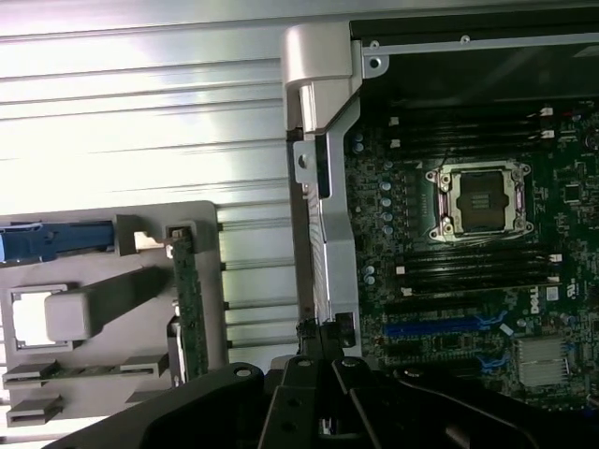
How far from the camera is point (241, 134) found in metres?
0.362

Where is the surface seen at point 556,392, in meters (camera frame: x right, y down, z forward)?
(0.255, 0.161, 0.360)

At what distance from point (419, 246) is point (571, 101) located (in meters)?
0.199

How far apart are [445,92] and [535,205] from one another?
0.147 m

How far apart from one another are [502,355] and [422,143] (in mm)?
221

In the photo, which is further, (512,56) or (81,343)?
(81,343)

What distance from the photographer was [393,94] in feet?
0.994

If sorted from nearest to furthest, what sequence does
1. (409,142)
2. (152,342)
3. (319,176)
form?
(319,176), (409,142), (152,342)

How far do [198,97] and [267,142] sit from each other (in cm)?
8.1

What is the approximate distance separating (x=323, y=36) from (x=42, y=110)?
1.036 ft

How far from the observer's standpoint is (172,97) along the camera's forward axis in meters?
0.361

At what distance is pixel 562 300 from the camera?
1.170 feet

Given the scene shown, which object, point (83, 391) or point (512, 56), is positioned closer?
point (512, 56)

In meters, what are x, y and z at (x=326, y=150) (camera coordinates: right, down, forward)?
(0.016, -0.046, 0.216)

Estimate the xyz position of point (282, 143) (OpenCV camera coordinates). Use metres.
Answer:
(-0.016, -0.084, 0.363)

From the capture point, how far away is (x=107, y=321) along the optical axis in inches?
9.89

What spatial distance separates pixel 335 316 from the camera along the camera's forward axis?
203 millimetres

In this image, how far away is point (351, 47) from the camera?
0.655 feet

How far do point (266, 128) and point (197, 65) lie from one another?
9.2 cm

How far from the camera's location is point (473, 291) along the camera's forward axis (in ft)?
1.151

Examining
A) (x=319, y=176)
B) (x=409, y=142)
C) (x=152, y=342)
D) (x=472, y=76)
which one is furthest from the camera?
(x=152, y=342)

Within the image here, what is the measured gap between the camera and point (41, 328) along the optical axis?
0.348 m
